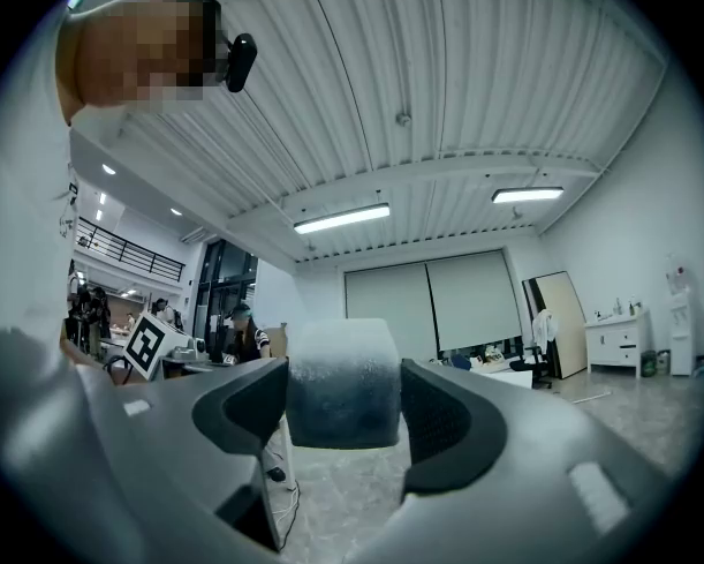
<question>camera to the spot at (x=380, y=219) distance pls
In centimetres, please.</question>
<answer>268.7 cm.</answer>
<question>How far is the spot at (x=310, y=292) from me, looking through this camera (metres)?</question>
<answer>3.946 m.</answer>
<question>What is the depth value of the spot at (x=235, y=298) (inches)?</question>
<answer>193.4 in.</answer>
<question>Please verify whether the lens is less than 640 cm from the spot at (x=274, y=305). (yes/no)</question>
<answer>Yes.</answer>
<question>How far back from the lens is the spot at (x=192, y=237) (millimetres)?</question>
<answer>5711 mm.</answer>
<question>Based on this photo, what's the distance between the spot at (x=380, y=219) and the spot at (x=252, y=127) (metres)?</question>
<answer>2.119 m.</answer>
